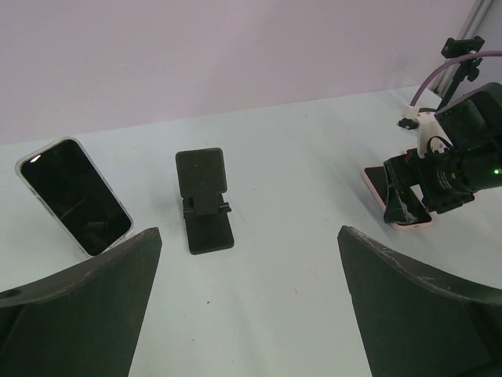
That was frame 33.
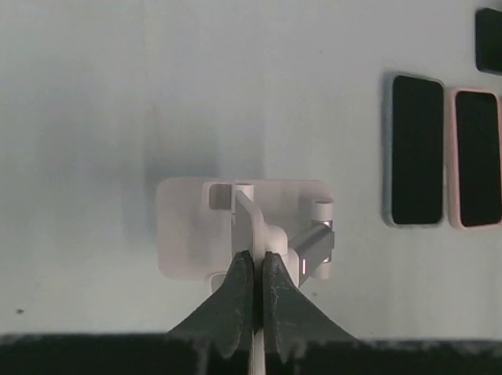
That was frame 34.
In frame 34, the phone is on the right.
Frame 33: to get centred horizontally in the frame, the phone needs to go right.
